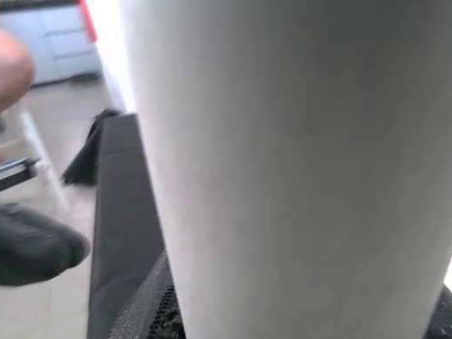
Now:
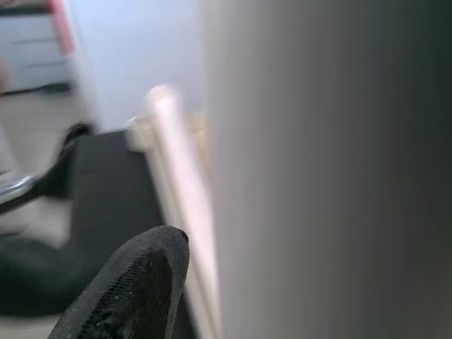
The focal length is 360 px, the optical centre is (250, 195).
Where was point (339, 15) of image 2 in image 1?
out of view
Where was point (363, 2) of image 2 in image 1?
out of view
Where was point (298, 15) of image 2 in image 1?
out of view
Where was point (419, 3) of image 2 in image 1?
out of view
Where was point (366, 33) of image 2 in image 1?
out of view
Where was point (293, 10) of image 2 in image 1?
out of view
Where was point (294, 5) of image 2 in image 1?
out of view
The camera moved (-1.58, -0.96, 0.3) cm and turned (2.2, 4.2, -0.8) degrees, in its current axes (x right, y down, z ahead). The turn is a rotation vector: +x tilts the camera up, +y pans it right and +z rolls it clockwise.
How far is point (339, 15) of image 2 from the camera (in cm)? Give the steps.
Match in image 1: out of view, so can't triangulate
Depth ≈ 9.8 cm
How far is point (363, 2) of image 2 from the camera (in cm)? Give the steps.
Match in image 1: out of view, so can't triangulate
Depth ≈ 9.2 cm
